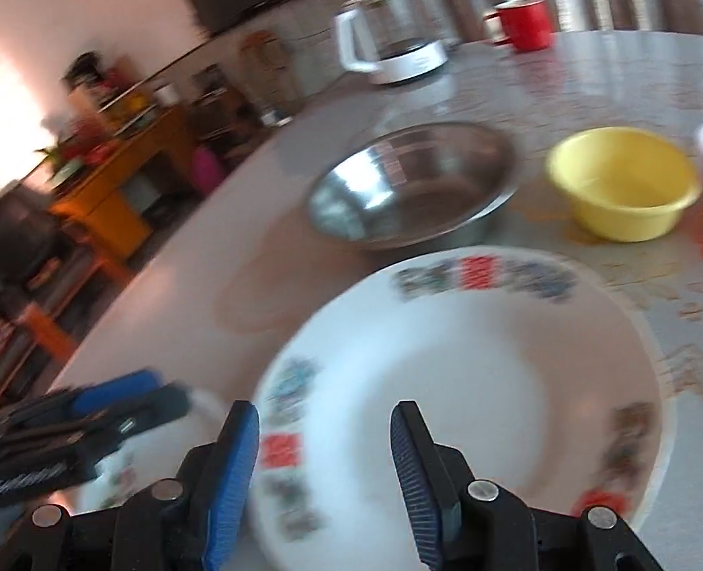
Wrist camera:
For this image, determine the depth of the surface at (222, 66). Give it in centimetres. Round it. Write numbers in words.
Two hundred thirty-four centimetres.
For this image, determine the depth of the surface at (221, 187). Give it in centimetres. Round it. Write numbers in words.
Sixty-one centimetres.
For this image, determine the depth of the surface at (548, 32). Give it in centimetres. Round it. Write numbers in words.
Fifty-five centimetres.
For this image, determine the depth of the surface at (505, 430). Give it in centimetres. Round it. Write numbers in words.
Nineteen centimetres.
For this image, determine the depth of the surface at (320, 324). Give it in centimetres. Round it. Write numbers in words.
Twenty-four centimetres.
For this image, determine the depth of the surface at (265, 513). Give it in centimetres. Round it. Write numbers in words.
Sixteen centimetres.
